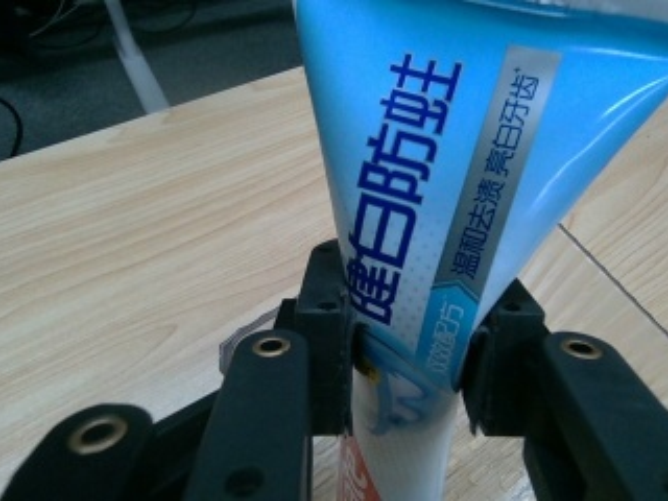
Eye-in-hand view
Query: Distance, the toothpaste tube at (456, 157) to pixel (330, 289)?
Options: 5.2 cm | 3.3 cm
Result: 3.3 cm
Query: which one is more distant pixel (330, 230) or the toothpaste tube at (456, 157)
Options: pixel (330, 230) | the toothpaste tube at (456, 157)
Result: pixel (330, 230)
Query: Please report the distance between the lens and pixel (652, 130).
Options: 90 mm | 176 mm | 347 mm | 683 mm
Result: 347 mm
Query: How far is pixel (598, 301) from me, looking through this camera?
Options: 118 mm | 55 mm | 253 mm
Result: 253 mm
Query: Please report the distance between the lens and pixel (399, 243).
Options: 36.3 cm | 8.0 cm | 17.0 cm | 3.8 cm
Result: 8.0 cm
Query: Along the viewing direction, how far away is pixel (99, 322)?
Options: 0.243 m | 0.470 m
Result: 0.243 m
